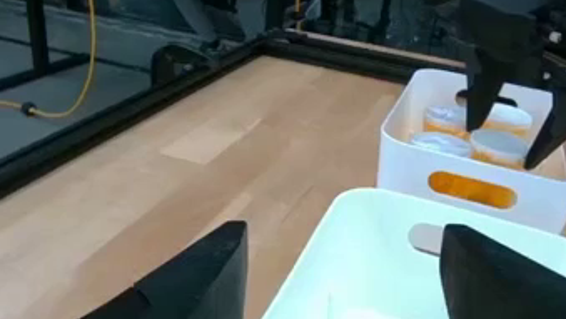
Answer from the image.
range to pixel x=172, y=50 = 0.68 m
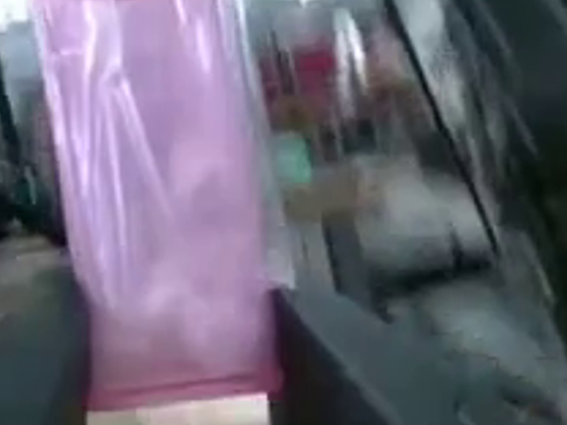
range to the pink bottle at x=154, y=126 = 0.11 m
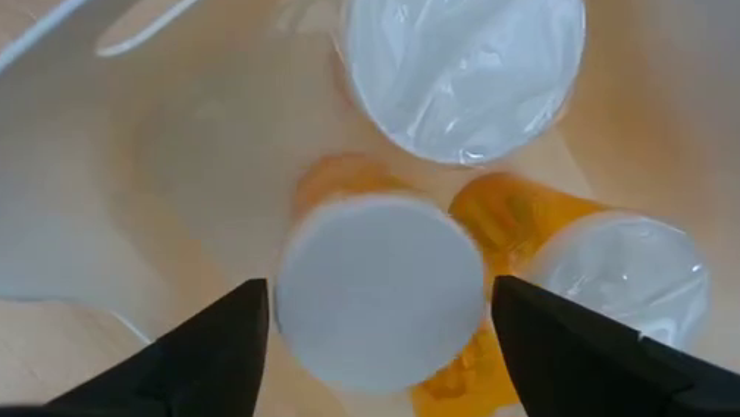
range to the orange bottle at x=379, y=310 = 0.10 m
